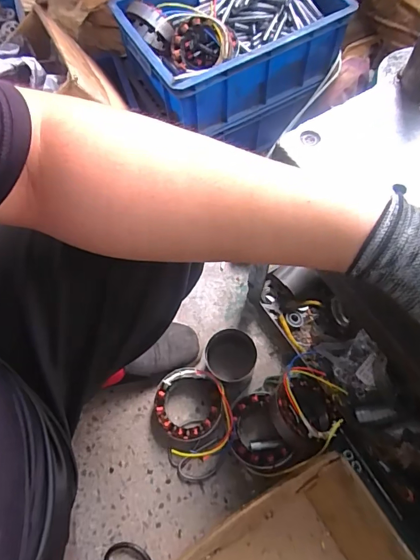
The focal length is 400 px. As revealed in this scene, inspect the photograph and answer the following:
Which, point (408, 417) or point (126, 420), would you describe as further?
point (126, 420)

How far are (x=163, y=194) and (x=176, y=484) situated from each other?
0.597 m

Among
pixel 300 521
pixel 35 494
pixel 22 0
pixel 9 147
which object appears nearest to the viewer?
pixel 9 147

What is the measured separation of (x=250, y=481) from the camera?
681 millimetres

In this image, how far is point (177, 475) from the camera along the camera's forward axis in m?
0.702

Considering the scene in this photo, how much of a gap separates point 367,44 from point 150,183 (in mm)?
834

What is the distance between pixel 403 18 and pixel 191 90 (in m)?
0.470

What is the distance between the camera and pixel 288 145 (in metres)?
0.418

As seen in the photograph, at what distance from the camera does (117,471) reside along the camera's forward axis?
707 millimetres

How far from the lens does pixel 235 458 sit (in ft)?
2.294

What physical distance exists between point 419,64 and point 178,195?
334 mm

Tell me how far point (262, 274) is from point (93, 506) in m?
0.477

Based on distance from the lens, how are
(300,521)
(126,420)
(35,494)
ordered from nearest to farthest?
1. (35,494)
2. (300,521)
3. (126,420)

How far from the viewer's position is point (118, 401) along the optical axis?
0.749 meters

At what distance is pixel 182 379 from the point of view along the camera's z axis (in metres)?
0.750

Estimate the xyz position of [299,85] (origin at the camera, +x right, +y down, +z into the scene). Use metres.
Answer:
(0.191, -0.418, 0.836)

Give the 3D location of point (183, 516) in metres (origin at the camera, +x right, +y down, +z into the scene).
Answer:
(-0.044, 0.384, 0.680)

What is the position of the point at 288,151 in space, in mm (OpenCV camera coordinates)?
(83, -138, 420)

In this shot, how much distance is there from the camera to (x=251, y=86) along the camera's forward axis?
0.766 m

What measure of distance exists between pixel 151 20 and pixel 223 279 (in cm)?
51.3

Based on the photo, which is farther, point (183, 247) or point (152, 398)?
point (152, 398)

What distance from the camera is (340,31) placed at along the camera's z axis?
76.3cm

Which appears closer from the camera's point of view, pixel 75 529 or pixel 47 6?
pixel 75 529
